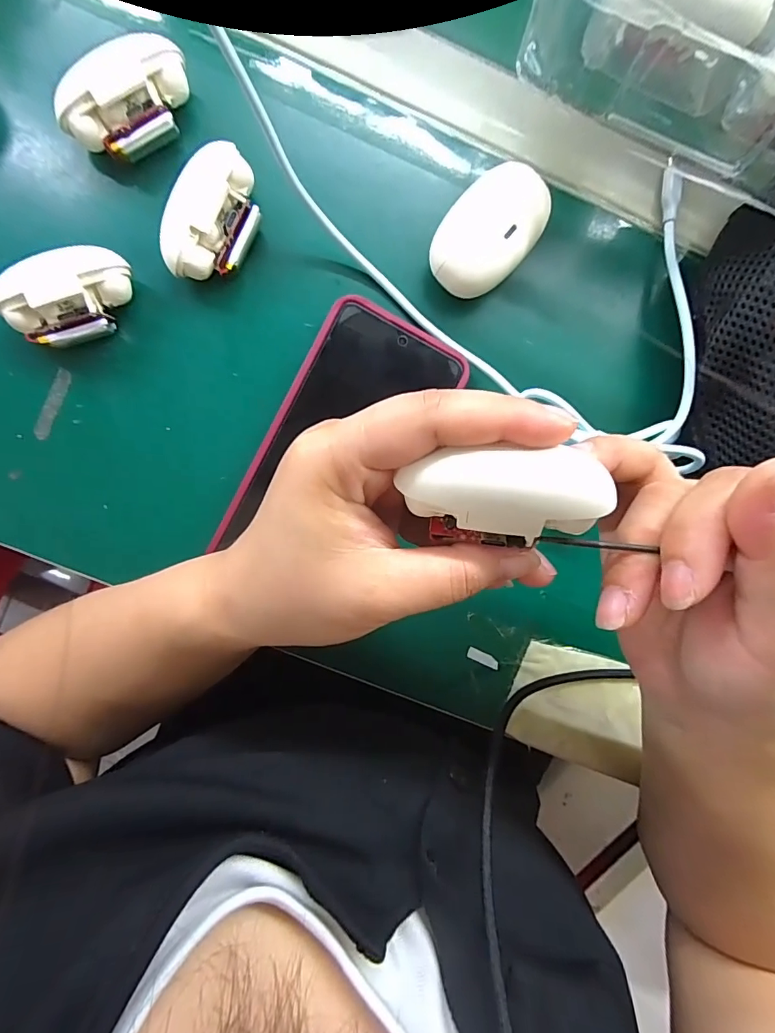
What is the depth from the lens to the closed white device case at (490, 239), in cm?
23.9
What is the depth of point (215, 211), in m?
0.22
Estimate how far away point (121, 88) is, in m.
0.21
